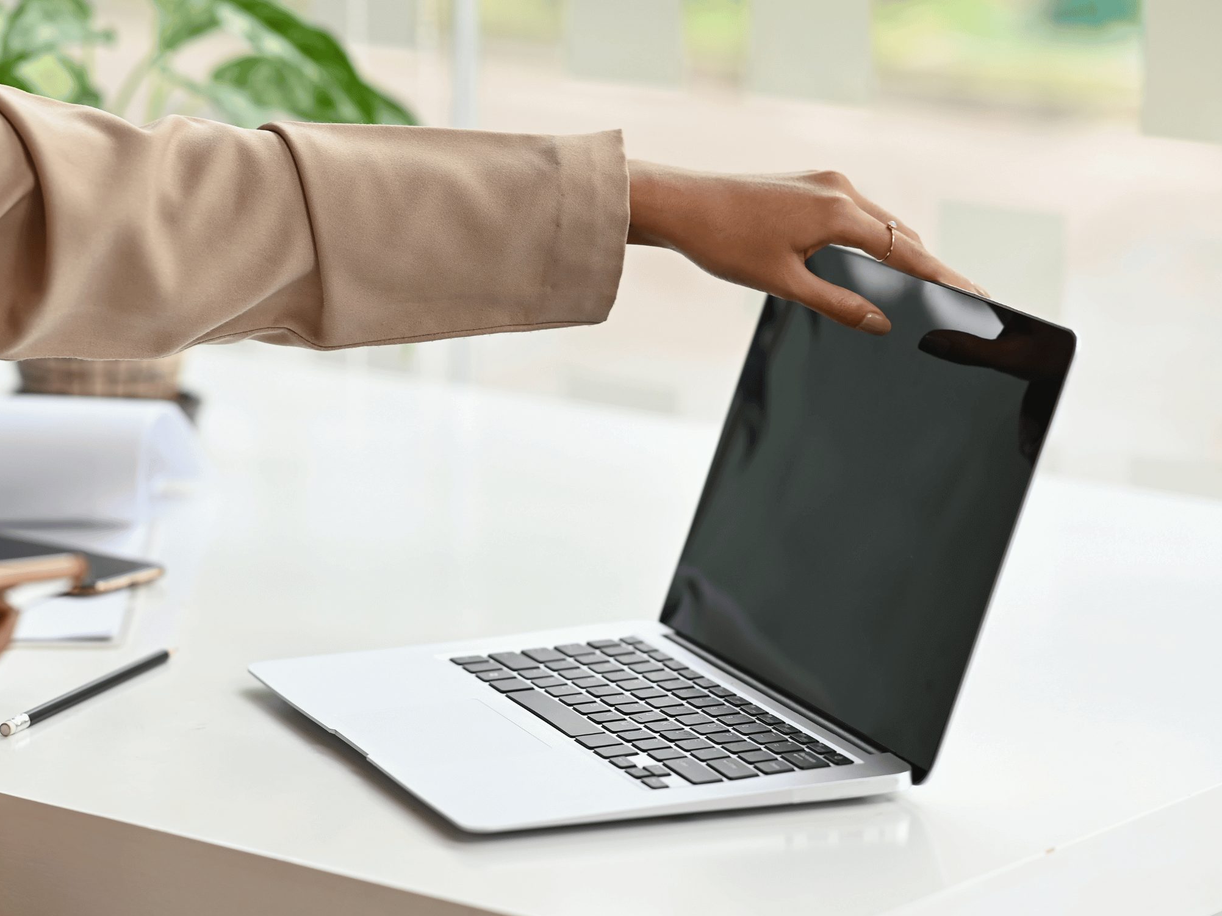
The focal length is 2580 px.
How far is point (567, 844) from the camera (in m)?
1.07
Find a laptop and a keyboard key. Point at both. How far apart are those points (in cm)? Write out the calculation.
Laptop: at (756, 591), depth ≈ 125.7 cm
Keyboard key: at (555, 713), depth ≈ 118.4 cm
Offset across the image ≈ 11.5 cm
Depth offset = 125.7 − 118.4 = 7.3 cm
Total distance = √(offset across the image² + depth offset²) = √(11.5² + 7.3²) = 13.6 cm
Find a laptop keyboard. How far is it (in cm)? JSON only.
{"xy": [650, 713], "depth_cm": 118.2}
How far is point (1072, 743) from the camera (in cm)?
120.0
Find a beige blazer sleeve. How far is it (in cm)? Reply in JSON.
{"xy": [232, 224], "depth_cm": 123.5}
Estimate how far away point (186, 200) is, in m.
1.23
